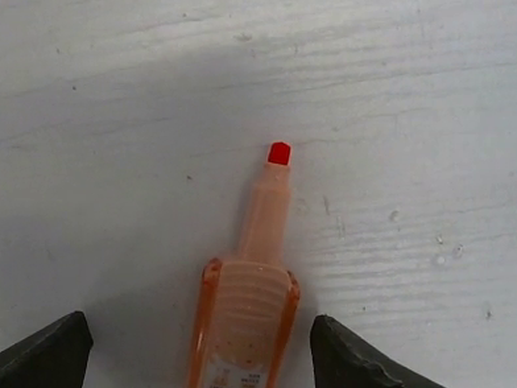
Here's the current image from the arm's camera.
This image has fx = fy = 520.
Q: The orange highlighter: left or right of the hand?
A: For the orange highlighter, it's right.
